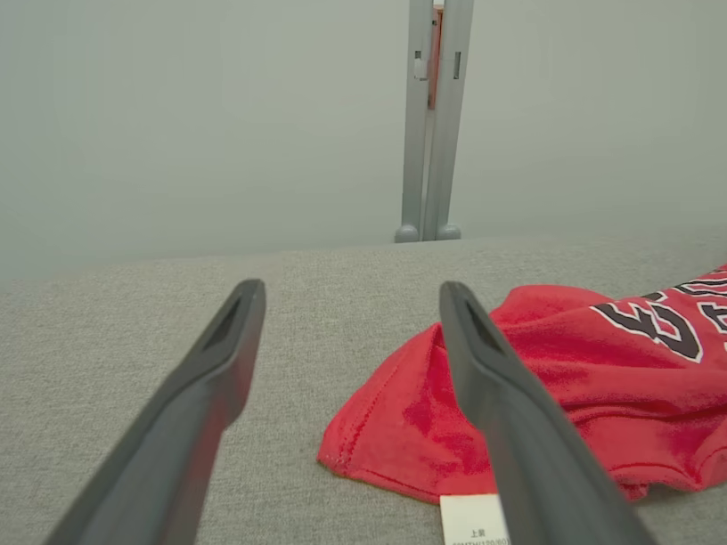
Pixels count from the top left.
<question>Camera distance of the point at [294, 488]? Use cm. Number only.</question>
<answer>19</answer>
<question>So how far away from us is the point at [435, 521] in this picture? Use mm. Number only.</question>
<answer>183</answer>
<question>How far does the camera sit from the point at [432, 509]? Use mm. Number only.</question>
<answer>187</answer>
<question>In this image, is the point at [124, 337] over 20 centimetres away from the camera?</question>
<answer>yes</answer>
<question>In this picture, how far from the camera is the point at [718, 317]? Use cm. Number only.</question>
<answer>28</answer>
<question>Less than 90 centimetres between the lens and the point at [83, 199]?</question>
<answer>yes</answer>
